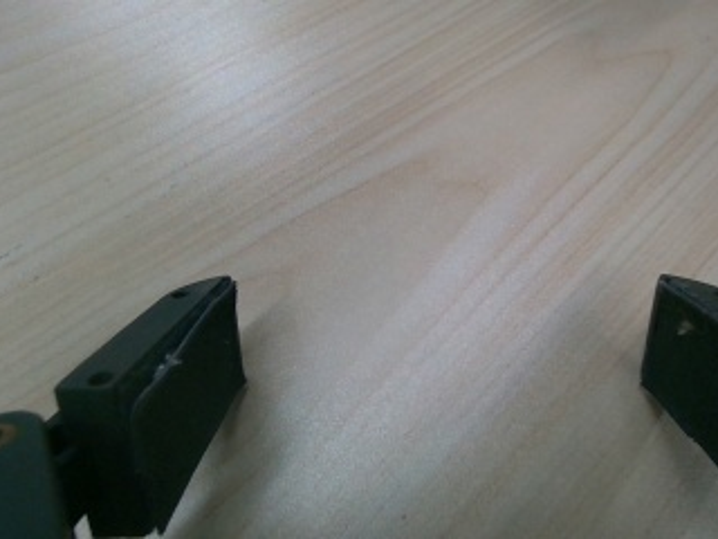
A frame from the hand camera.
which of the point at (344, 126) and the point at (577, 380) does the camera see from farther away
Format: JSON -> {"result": "point at (344, 126)"}
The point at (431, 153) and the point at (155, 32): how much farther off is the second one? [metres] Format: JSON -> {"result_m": 0.029}
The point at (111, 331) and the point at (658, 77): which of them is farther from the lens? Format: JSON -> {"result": "point at (658, 77)"}
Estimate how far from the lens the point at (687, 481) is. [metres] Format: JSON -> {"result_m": 0.092}
